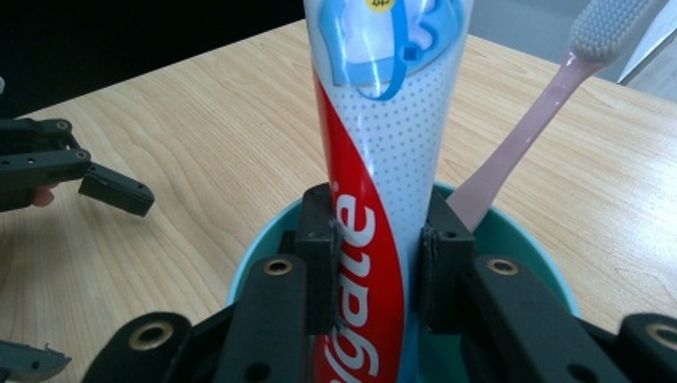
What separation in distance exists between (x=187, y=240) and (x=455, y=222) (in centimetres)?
19.5

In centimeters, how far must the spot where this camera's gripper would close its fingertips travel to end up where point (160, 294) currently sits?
15.3

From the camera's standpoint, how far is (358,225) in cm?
7.7

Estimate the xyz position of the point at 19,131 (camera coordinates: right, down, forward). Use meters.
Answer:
(-0.172, -0.032, 0.187)

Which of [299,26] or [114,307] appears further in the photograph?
[299,26]

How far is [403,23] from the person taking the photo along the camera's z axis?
0.061 metres

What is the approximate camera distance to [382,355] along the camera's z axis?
8.4cm

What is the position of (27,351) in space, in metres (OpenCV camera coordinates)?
(-0.130, 0.068, 0.145)

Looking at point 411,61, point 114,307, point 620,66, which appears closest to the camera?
point 411,61

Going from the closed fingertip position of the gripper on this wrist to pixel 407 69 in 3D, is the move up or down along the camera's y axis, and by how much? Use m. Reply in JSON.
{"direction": "up", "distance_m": 0.029}

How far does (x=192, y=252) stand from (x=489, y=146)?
0.235 metres

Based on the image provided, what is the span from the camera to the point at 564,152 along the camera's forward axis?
26.9cm

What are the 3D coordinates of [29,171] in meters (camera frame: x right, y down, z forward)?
(-0.160, -0.010, 0.178)

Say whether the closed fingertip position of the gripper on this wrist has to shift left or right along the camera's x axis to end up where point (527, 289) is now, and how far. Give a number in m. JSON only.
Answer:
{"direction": "right", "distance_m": 0.026}

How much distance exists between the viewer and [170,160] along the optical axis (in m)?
0.285

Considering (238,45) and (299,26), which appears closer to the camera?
(238,45)

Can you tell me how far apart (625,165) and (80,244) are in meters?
0.390

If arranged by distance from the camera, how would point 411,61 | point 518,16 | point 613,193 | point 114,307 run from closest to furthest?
1. point 411,61
2. point 114,307
3. point 613,193
4. point 518,16

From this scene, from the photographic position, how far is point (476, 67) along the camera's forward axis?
365mm

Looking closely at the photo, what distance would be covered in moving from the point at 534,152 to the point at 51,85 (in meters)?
0.619

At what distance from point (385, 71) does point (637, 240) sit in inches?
9.29

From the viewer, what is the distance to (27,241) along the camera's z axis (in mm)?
233

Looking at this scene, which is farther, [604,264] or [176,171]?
[176,171]

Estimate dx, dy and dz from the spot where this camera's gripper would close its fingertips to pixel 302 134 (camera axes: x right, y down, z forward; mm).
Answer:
(-39, -55, 187)

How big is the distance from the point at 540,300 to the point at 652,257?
207 millimetres

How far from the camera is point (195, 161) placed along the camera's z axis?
28.1cm

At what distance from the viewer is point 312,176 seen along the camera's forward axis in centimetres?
26.4
